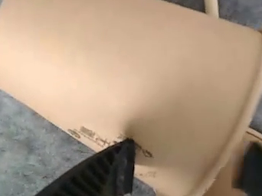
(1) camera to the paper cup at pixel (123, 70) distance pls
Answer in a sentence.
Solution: Relative to the camera, the paper cup at pixel (123, 70) sits at a depth of 11.4cm.
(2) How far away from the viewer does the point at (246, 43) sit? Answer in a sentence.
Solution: From where the picture was taken, the point at (246, 43) is about 10.8cm away.
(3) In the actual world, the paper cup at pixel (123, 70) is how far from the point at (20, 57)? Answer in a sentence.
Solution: A straight line from the paper cup at pixel (123, 70) to the point at (20, 57) would be 3.9cm long.
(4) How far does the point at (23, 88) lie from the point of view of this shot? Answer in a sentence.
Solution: The point at (23, 88) has a depth from the camera of 13.3cm.
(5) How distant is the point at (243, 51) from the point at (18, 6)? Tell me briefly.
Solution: The point at (18, 6) and the point at (243, 51) are 8.0cm apart.
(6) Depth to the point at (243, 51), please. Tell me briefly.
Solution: The point at (243, 51) appears at a camera distance of 10.7cm.
